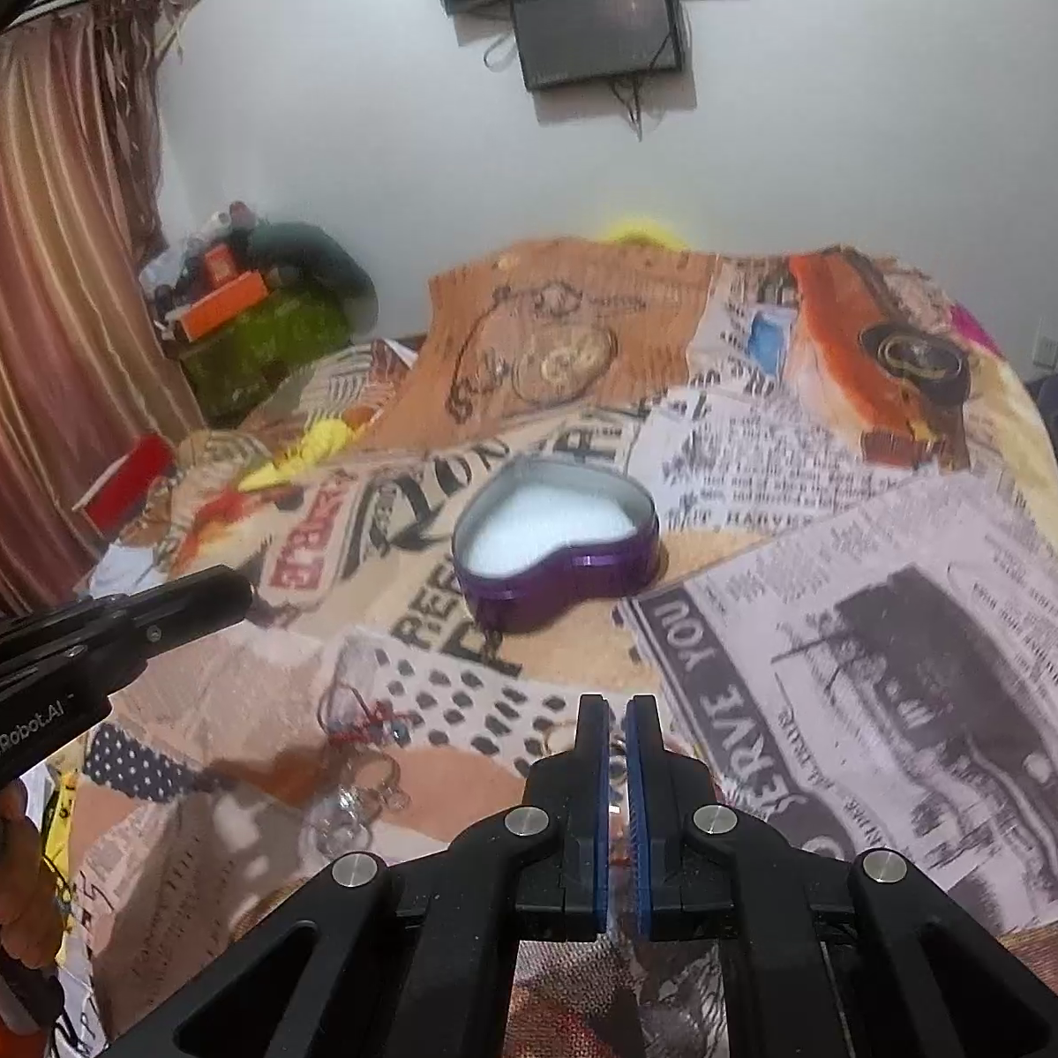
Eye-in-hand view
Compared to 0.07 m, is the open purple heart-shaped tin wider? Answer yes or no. Yes.
